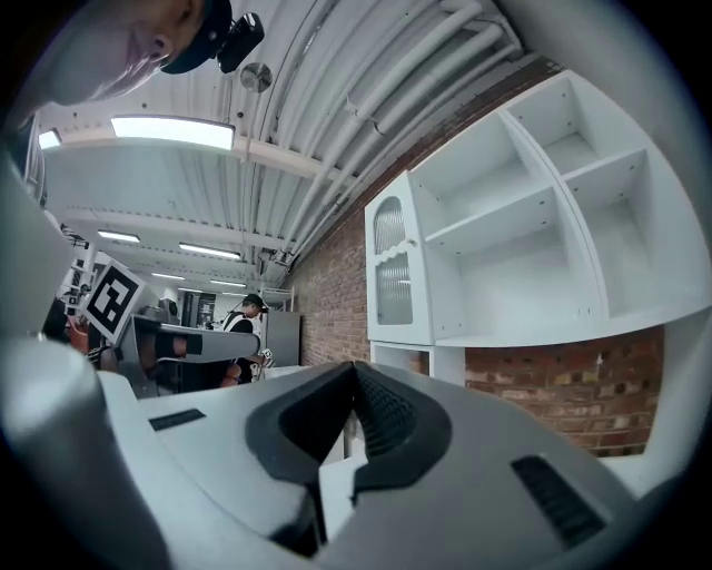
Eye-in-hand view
For this image, determine the depth of the surface at x=247, y=179. Tell me briefly.
In camera coordinates, the surface at x=247, y=179 has a depth of 158 cm.
For this image, determine the depth of the surface at x=303, y=198. Tell me briefly.
In camera coordinates, the surface at x=303, y=198 has a depth of 200 cm.
For this image, determine the depth of the surface at x=240, y=140. Tell me briefly.
In camera coordinates, the surface at x=240, y=140 has a depth of 104 cm.
For this image, determine the depth of the surface at x=322, y=284. Tell me briefly.
In camera coordinates, the surface at x=322, y=284 has a depth of 203 cm.
For this image, determine the depth of the surface at x=265, y=266. Tell me briefly.
In camera coordinates, the surface at x=265, y=266 has a depth of 366 cm.
For this image, determine the depth of the surface at x=493, y=272. Tell me briefly.
In camera coordinates, the surface at x=493, y=272 has a depth of 50 cm.
